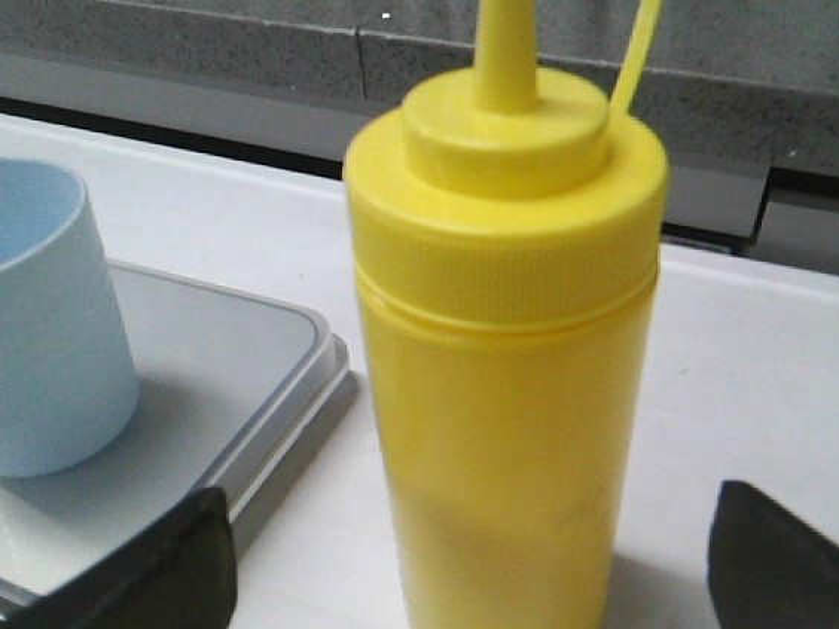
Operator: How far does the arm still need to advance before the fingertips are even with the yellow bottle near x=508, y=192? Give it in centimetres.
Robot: 2.6 centimetres or so.
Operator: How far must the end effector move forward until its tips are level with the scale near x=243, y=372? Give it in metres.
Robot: 0.156 metres ahead.
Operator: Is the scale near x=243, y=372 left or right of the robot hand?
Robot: Left, no doubt.
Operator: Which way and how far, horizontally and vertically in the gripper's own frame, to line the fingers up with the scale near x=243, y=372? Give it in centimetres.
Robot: Go 9.0 centimetres to the left and 3.8 centimetres down.
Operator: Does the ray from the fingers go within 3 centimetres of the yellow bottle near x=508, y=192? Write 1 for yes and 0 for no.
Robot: 0
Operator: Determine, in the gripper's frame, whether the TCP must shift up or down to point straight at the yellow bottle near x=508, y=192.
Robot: Move the gripper up.
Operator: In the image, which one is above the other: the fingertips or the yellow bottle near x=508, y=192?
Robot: In the image, the yellow bottle near x=508, y=192 is above the fingertips.
